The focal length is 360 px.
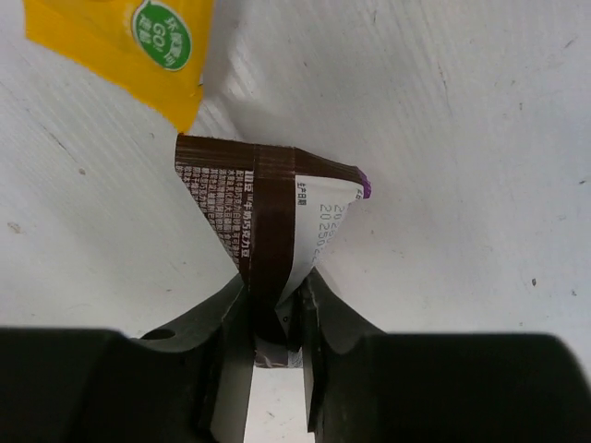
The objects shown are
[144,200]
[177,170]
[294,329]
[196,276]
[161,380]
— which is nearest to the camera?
[161,380]

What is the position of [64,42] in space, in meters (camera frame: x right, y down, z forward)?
(-0.070, -0.056, 0.108)

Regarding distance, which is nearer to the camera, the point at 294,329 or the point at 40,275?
the point at 294,329

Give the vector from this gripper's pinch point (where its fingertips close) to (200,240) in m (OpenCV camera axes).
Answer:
(-0.035, -0.011, 0.008)

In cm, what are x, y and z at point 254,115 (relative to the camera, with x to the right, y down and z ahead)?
(-1.4, -3.9, 12.6)

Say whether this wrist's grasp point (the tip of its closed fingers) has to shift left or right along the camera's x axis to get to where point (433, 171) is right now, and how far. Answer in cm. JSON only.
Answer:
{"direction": "right", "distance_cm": 5.8}

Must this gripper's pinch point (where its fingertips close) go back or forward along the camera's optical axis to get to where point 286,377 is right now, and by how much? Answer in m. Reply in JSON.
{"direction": "forward", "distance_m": 0.062}

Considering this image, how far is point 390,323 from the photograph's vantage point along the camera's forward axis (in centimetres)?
18.3

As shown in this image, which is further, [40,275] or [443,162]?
[40,275]

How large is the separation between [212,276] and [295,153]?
0.086m

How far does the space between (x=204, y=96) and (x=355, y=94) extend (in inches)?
2.01

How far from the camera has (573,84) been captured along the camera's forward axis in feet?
0.380

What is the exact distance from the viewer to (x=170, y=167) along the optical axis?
138 mm

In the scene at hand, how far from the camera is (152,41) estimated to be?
0.302 feet

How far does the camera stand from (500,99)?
0.119 m

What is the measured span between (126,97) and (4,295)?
133mm

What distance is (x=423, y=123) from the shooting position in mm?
125

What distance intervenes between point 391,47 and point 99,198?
124mm

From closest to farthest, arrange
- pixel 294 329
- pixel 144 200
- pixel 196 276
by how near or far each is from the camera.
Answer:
pixel 294 329
pixel 144 200
pixel 196 276

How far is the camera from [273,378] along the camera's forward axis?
0.698 feet

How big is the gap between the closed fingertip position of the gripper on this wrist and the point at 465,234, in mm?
79

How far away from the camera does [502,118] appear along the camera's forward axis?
0.403ft

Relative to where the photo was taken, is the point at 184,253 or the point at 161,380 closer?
the point at 161,380

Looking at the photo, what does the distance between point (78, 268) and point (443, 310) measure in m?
0.176

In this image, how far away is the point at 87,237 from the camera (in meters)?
0.158

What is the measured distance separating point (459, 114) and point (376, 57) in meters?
0.035

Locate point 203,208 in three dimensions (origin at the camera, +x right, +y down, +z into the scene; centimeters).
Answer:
(-2.6, -0.5, 10.0)
